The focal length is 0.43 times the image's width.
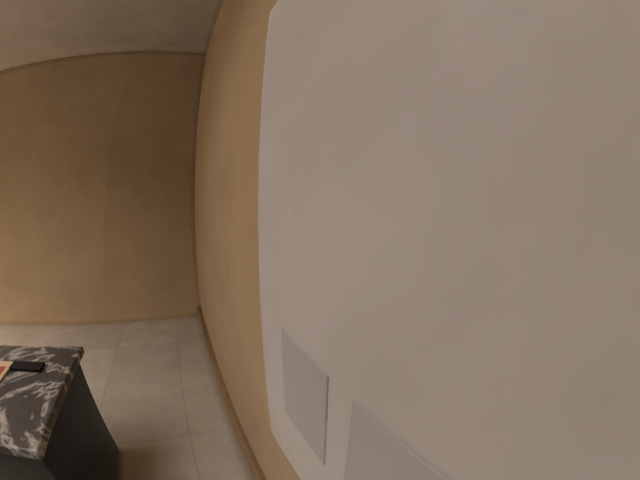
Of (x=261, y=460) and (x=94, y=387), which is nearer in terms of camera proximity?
(x=261, y=460)

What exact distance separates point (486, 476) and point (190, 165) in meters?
3.04

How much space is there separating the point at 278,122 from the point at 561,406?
36.1cm

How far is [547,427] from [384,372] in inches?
4.47

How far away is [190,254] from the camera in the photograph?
2720 mm

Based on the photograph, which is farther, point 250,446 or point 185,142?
point 185,142

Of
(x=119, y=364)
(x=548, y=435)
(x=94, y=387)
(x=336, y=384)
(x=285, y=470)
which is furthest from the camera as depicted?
(x=119, y=364)

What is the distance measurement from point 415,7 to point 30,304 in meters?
3.77

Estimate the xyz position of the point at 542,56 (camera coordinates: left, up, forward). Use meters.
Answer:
(-0.090, 0.074, 0.067)

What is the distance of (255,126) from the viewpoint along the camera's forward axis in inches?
21.57

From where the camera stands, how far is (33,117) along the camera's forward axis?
61.68 inches

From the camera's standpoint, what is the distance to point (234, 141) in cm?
74.7

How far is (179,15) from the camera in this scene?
1.65m

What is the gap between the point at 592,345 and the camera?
0.06 m

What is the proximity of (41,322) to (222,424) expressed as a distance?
8.618 ft

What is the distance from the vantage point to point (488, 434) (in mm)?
95

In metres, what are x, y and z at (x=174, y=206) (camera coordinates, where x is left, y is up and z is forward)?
(1.511, 0.348, 2.575)

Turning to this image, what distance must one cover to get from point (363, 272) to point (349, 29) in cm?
19.3

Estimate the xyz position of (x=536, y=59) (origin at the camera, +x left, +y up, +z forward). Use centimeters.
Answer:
(-8.8, 7.4, 7.0)

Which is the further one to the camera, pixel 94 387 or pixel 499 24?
pixel 94 387

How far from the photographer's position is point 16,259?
5.451 feet

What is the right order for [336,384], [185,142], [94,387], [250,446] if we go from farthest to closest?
[185,142], [94,387], [250,446], [336,384]

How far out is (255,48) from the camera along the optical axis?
0.56 m
